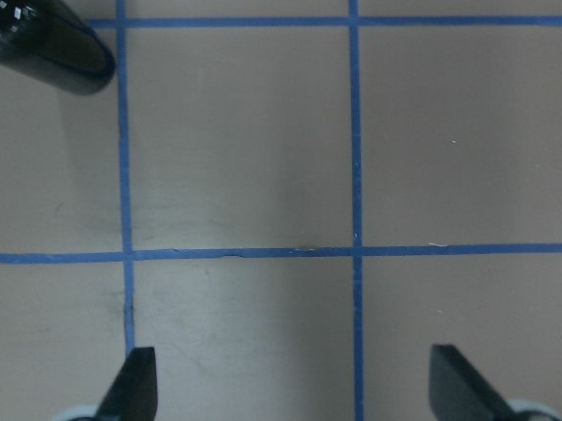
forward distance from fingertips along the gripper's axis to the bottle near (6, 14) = 15.0 centimeters
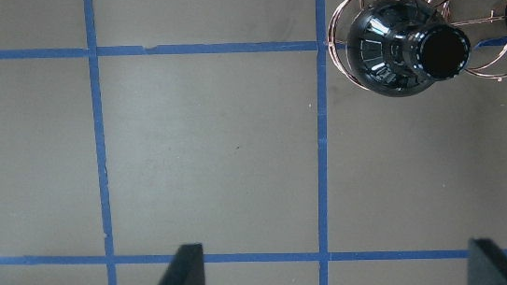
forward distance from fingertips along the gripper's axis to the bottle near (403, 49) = 8.2 centimeters
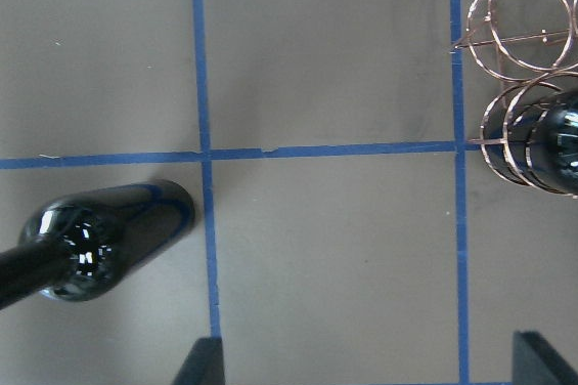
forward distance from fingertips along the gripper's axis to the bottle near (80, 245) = 13.7 centimeters
